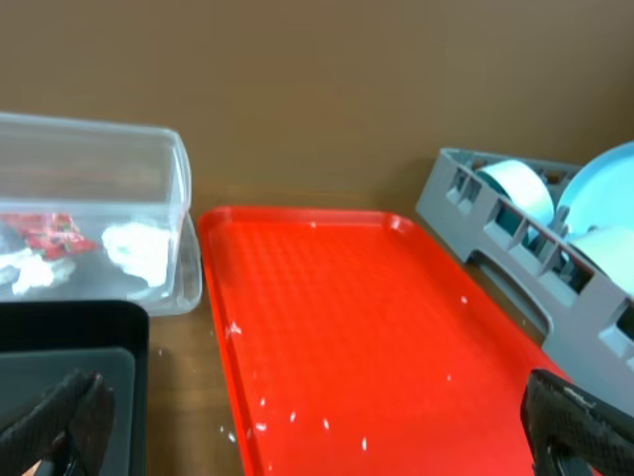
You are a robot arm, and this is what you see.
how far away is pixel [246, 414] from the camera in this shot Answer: 11.8 inches
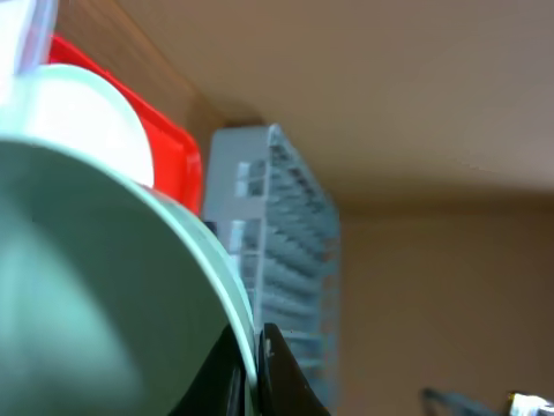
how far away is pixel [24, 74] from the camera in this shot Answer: 8.6 inches
